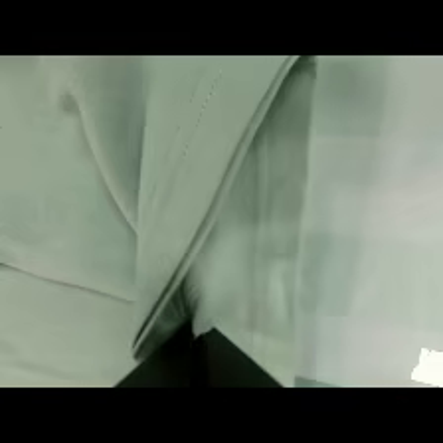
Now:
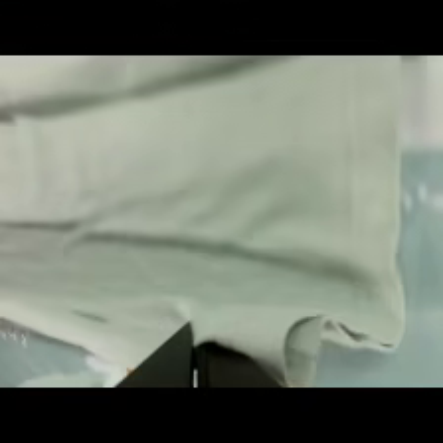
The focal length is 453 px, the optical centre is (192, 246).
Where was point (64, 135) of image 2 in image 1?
out of view
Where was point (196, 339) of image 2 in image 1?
moved
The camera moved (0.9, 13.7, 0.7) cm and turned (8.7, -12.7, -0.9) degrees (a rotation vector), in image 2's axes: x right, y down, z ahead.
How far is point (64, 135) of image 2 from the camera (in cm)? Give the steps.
Match in image 1: out of view, so can't triangulate
Depth ~ 29.4 cm
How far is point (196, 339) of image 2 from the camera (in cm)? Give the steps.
Match in image 1: it moved, so can't triangulate
Depth ~ 17.4 cm
